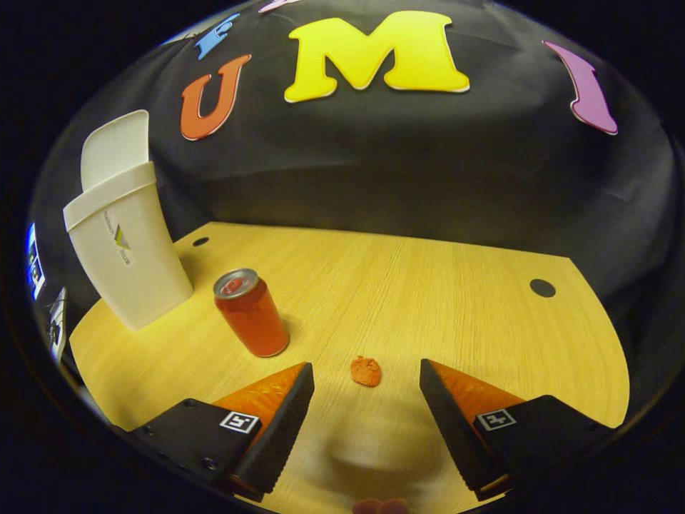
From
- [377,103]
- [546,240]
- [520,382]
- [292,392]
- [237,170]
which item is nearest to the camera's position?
[292,392]

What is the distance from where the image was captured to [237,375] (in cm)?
22.5

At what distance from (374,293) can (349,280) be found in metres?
0.05

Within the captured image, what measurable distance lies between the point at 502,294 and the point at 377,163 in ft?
1.13

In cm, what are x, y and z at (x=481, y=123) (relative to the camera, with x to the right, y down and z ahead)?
(22.3, -26.1, 26.7)

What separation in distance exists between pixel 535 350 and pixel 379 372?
215 mm

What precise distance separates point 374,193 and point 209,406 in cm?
44.9

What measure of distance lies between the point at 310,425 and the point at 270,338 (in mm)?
119

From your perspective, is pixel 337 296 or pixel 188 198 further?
pixel 188 198

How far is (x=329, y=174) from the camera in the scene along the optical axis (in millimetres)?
439

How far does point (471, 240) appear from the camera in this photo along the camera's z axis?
1.424ft

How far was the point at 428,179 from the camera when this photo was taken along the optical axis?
0.38 meters

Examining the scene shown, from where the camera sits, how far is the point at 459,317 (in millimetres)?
279

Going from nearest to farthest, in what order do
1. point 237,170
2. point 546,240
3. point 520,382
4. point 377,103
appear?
point 520,382 → point 377,103 → point 546,240 → point 237,170

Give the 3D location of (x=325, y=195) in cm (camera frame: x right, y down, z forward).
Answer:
(-3.8, -14.9, 47.8)

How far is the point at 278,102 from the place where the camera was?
36.3 centimetres

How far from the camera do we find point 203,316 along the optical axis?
0.32m

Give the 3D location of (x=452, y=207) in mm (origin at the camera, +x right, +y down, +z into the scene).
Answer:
(212, -113, 400)

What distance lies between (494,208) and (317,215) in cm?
38.3

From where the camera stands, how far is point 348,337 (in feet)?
0.90

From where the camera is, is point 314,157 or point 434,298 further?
point 314,157

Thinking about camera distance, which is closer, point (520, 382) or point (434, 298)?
point (520, 382)

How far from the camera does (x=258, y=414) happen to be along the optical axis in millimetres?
76
